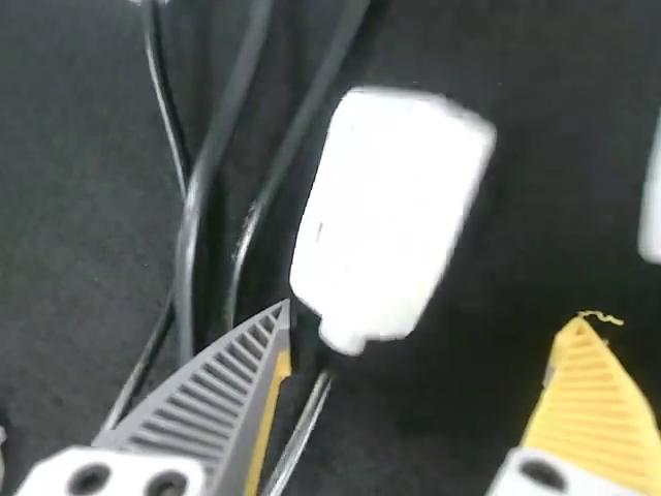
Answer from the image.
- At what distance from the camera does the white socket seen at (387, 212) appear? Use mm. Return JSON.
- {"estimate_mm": 110}
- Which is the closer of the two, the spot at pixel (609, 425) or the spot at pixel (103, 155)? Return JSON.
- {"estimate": "spot at pixel (609, 425)"}
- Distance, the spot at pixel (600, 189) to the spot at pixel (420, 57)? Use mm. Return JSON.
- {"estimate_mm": 53}
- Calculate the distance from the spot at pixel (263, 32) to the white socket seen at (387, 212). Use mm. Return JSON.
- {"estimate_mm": 54}
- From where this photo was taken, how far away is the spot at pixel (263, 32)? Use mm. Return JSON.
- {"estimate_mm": 116}
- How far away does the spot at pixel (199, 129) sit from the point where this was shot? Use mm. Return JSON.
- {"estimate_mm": 123}
